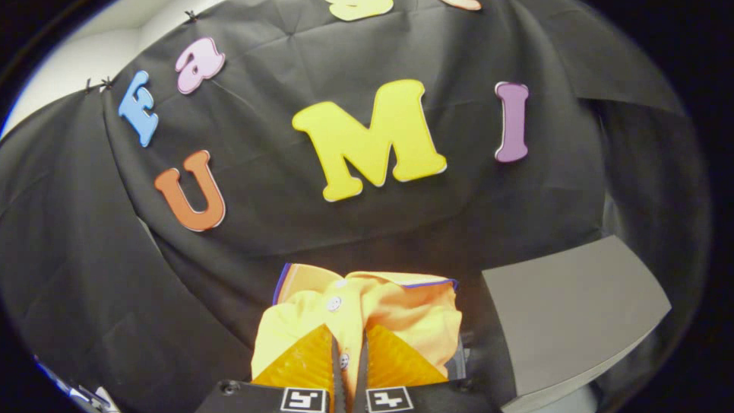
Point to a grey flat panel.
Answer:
(569, 319)

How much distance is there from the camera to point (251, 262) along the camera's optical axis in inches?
32.27

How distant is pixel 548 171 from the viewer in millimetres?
652

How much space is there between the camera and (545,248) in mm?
778

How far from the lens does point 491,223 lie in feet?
2.46

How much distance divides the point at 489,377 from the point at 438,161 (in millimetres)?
616

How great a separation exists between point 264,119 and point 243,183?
23.9cm

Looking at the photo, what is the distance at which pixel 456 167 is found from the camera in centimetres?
66.9

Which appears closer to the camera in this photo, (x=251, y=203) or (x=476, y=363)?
(x=476, y=363)

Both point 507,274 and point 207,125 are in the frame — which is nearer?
point 507,274

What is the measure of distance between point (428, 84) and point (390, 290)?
0.62 metres

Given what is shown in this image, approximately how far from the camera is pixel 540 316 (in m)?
0.28

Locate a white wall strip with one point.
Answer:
(87,61)

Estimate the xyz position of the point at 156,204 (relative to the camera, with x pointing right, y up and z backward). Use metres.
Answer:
(-0.826, 0.031, -0.695)

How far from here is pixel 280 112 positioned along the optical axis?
1.972 ft

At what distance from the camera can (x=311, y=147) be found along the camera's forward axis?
64.6 centimetres

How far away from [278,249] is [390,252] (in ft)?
1.26

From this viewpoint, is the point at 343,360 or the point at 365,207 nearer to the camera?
the point at 343,360

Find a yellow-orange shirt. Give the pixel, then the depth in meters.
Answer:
[383, 316], 0.130 meters

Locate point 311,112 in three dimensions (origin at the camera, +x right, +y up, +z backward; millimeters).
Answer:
(-144, 291, -598)
